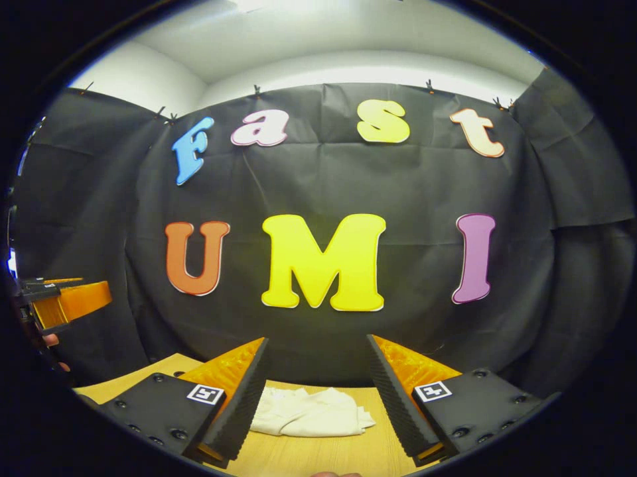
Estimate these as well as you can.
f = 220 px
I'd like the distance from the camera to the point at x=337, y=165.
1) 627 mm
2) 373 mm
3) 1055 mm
1
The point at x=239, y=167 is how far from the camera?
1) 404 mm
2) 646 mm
2
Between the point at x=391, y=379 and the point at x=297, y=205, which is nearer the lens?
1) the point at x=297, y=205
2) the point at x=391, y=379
2
